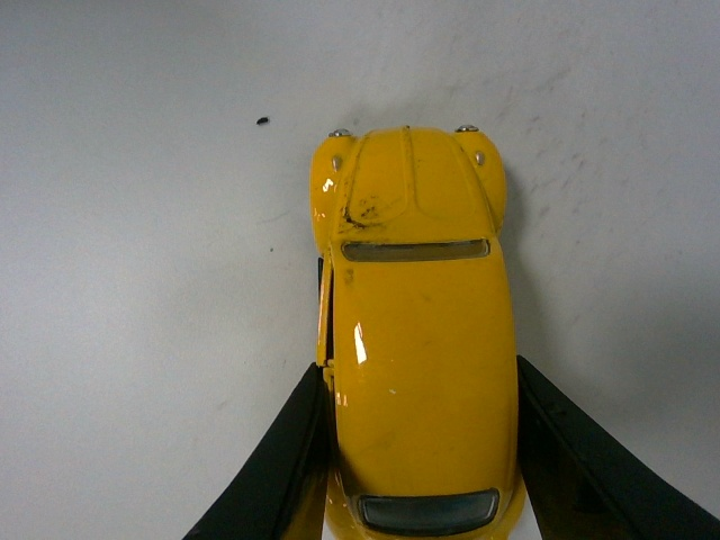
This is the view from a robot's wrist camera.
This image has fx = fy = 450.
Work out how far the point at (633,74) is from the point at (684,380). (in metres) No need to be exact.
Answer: Approximately 0.08 meters
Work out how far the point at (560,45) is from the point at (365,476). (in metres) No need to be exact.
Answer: Approximately 0.13 meters
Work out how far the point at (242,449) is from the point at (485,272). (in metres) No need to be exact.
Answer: Approximately 0.07 meters
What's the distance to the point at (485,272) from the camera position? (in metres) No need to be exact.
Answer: Approximately 0.09 meters
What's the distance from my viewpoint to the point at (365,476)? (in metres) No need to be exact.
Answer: Approximately 0.08 meters
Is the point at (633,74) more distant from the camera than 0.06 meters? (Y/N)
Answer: Y
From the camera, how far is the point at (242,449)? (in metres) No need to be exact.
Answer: Approximately 0.11 meters
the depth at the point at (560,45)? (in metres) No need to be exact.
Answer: Approximately 0.13 meters
